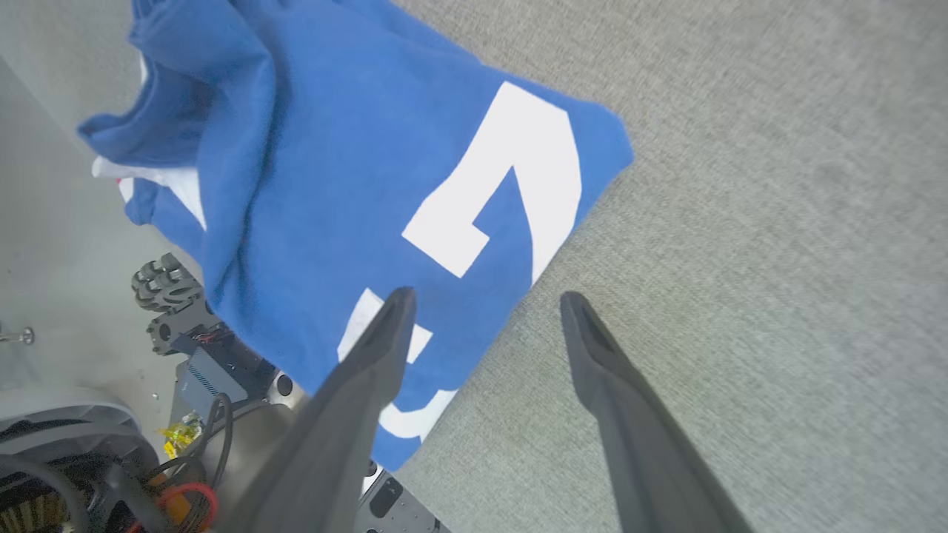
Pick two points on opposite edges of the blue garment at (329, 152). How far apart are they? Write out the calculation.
Actual size ≈ 15.2 cm
Edge pixels: (213, 309), (425, 26)
Apparent size = √((425 - 213)² + (309 - 26)²) = 354 px
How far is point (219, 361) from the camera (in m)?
0.463
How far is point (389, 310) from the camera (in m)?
0.097
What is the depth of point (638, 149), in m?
0.127
